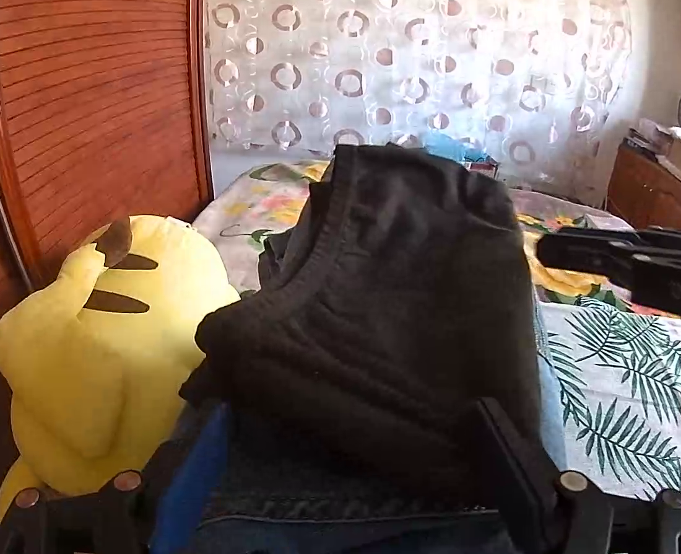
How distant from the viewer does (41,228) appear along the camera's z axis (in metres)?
0.460

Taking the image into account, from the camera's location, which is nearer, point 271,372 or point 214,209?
point 271,372

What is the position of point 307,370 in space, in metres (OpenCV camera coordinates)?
(-0.011, 0.032, 0.130)

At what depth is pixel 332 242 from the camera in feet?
0.658

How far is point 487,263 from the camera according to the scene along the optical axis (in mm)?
187

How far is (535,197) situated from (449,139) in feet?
2.309

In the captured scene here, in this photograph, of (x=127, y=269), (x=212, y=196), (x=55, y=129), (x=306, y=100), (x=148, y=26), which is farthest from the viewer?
(x=306, y=100)

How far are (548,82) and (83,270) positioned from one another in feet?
6.863

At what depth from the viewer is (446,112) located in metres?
1.789

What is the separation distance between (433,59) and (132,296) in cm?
180.2

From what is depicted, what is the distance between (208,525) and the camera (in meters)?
0.097

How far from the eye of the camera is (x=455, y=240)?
0.205 meters

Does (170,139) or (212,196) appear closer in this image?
(170,139)

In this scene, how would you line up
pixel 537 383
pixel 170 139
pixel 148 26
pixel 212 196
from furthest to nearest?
1. pixel 212 196
2. pixel 170 139
3. pixel 148 26
4. pixel 537 383

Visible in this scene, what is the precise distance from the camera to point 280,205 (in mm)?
966

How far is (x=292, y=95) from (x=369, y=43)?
468 mm

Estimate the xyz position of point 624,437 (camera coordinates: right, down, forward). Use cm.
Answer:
(20.9, 11.3, 20.5)

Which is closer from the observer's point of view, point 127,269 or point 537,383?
point 537,383

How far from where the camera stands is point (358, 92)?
1.764 metres

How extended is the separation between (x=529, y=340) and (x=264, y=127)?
198.6 centimetres

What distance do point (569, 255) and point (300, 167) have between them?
1.118m

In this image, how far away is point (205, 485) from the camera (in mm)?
82

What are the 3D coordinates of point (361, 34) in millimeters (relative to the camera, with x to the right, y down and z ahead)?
(94, -1183, 1591)
